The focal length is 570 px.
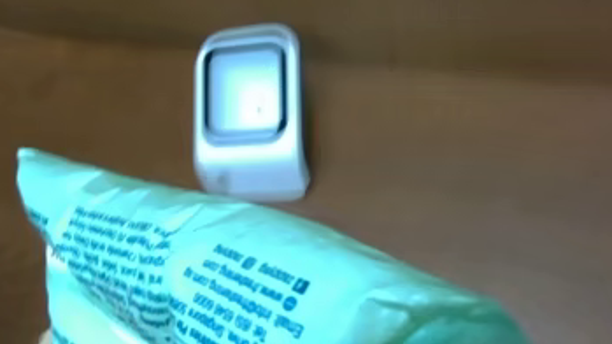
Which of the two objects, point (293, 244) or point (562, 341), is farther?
point (562, 341)

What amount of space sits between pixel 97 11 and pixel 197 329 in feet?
2.051

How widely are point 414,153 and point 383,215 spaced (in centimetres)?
6.2

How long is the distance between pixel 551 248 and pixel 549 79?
150 millimetres

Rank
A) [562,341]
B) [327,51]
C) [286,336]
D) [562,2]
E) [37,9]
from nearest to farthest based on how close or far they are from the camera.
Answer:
[286,336]
[562,341]
[562,2]
[327,51]
[37,9]

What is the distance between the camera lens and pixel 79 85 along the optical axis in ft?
2.035

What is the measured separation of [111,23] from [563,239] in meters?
0.508

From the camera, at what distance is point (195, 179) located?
528mm

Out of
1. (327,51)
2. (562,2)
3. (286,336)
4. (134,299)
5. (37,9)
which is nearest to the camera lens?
(286,336)

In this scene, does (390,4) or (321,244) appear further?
(390,4)

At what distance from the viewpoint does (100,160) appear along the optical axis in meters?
0.564

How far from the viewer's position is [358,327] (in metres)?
0.067

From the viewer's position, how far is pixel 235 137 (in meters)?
0.459

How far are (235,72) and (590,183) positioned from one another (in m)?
0.289

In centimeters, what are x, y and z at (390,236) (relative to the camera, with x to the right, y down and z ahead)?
(6.7, 5.2, 46.4)

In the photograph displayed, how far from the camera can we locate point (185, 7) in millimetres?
579

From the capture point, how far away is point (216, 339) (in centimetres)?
7.4

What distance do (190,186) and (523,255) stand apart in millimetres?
289

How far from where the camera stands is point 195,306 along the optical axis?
3.12 inches

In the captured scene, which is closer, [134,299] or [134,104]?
[134,299]

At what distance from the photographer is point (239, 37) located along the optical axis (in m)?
0.474

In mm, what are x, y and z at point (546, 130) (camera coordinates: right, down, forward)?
(192, -32, 478)

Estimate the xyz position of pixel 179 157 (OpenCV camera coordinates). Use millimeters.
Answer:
(-123, -14, 545)
